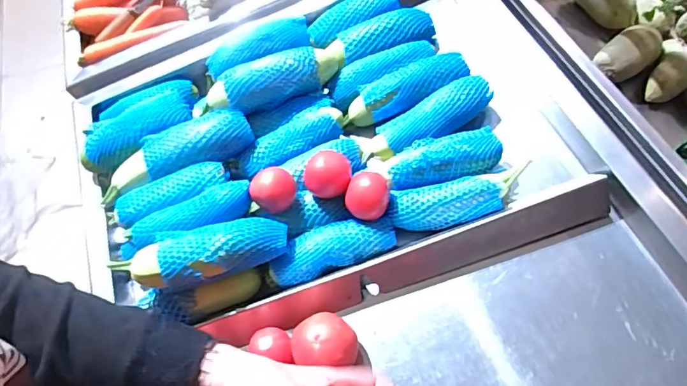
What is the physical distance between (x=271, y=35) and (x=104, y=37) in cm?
40.7

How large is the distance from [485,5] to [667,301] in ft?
1.968

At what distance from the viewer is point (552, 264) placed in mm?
657

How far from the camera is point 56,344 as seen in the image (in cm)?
35.3

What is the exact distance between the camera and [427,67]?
0.787m

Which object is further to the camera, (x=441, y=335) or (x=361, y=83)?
(x=361, y=83)

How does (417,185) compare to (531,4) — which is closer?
(417,185)

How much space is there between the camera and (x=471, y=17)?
0.931 m

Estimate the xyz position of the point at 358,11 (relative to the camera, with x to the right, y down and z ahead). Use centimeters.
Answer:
(2.7, -33.2, 88.4)

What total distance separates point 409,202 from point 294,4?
50.3 cm

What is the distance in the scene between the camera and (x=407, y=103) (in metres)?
0.781

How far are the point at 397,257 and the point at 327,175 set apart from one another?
15.0 centimetres

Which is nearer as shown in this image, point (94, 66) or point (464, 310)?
point (464, 310)

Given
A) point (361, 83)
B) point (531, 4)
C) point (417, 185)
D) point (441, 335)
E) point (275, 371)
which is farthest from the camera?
point (531, 4)

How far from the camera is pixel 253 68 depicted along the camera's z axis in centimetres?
78.6

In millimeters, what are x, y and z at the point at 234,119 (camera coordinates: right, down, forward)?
(-172, -116, 760)

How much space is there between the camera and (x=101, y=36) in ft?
3.213

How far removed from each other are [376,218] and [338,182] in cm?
7.4

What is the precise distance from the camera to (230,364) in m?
0.360

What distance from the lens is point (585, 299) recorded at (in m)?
0.632

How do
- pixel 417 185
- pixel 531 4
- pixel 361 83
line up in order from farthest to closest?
pixel 531 4 → pixel 361 83 → pixel 417 185

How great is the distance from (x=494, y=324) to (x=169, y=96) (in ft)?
2.004

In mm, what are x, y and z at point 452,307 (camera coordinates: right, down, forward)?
(147, 155, 656)
